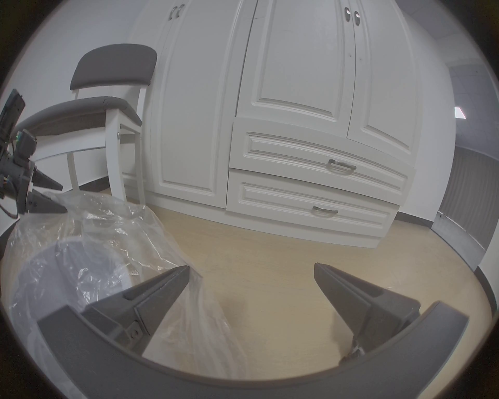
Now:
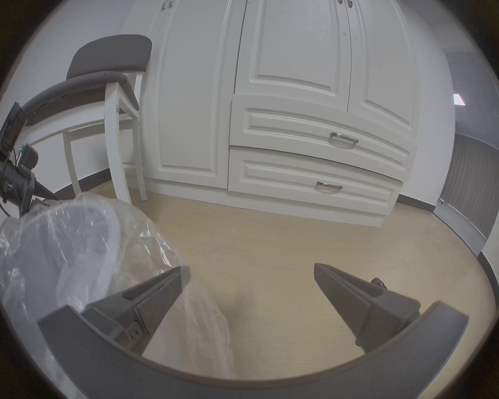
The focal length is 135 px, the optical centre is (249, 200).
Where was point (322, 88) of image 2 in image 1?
[324, 114]
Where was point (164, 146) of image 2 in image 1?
[165, 162]
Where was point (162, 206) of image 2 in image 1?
[161, 221]
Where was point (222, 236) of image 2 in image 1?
[219, 257]
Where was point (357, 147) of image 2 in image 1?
[355, 174]
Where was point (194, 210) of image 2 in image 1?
[192, 227]
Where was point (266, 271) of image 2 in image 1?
[258, 294]
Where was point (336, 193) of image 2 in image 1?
[332, 217]
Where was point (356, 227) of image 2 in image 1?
[351, 248]
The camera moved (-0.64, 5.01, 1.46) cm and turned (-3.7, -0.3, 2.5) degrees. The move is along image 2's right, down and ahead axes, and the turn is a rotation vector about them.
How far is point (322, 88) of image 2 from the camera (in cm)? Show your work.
In image 1: (324, 114)
Lens distortion: too large to triangulate
Estimated depth ~ 33.6 cm
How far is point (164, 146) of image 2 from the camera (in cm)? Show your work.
In image 1: (165, 162)
Lens distortion: too large to triangulate
Estimated depth ~ 50.6 cm
